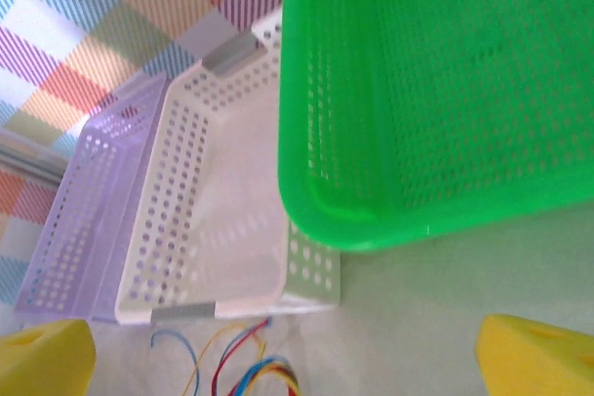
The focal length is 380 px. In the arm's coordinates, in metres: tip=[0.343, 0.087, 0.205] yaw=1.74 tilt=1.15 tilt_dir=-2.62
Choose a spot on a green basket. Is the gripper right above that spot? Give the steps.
Green basket: at (436, 108)
Spot straight below the gripper: (488, 392)
Offset right in the image: about 0.022 m (as if seen from straight overhead; perspective puts the point's pixel left of the landing spot)
Offset up in the image: about 0.202 m
Image right, in the arm's axes = (cos(yaw), sin(yaw)) = (cos(1.74), sin(1.74)) = (-0.168, 0.986)
Image up, in the arm's axes = (-sin(yaw), cos(yaw)) = (-0.986, -0.168)
Move = offset right * image right + offset up * image up = 0.022 * (-0.168, 0.986) + 0.202 * (-0.986, -0.168) = (-0.203, -0.012) m
Goal = tip + move = (0.343, 0.087) + (-0.203, -0.012) = (0.140, 0.075) m
Length of the move = sqrt((-0.203)^2 + (-0.012)^2) = 0.203 m
Lined up (within 0.02 m)? 0.203 >= 0.02, so no
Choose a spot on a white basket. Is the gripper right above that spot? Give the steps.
White basket: at (216, 250)
Spot straight below the gripper: (488, 392)
Offset right in the image: about -0.237 m
Offset up in the image: about 0.156 m
Image right, in the arm's axes = (cos(yaw), sin(yaw)) = (cos(1.74), sin(1.74)) = (-0.168, 0.986)
Image up, in the arm's axes = (-sin(yaw), cos(yaw)) = (-0.986, -0.168)
Move = offset right * image right + offset up * image up = -0.237 * (-0.168, 0.986) + 0.156 * (-0.986, -0.168) = (-0.114, -0.260) m
Goal = tip + move = (0.343, 0.087) + (-0.114, -0.260) = (0.229, -0.173) m
Length of the move = sqrt((-0.114)^2 + (-0.260)^2) = 0.284 m
Lined up (within 0.02 m)? 0.284 >= 0.02, so no
